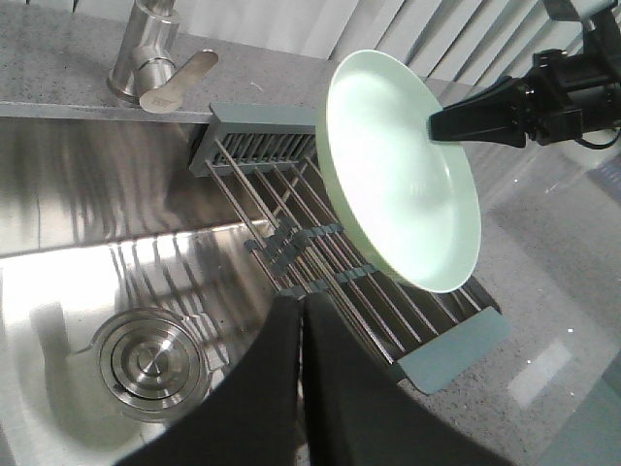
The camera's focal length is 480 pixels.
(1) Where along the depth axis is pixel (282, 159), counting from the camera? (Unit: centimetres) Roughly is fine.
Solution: 68 cm
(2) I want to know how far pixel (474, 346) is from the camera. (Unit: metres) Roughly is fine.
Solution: 0.47 m
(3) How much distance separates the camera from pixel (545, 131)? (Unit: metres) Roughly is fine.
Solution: 0.36 m
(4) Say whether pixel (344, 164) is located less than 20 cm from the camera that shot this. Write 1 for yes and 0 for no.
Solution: 0
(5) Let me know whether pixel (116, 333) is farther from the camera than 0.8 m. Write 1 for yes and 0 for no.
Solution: 0
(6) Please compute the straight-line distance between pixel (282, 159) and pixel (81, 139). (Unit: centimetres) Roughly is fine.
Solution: 28 cm
